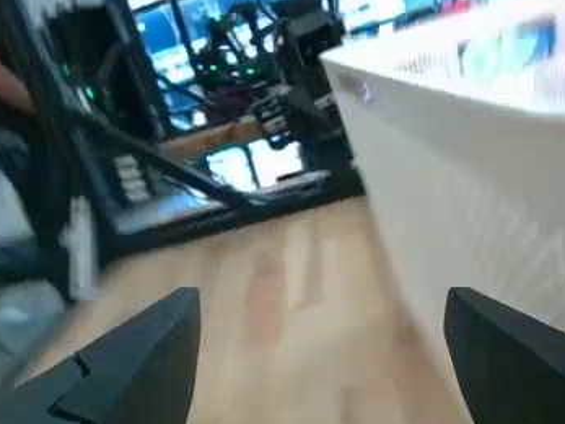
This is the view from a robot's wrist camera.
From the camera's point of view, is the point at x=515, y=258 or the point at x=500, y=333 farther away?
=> The point at x=515, y=258.
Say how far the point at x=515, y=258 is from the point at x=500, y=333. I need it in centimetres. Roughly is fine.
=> 6 cm.
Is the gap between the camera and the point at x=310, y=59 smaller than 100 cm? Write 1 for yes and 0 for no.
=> 1
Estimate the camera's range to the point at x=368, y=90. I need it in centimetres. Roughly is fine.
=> 25 cm.
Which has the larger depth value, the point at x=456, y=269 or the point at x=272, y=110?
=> The point at x=272, y=110.
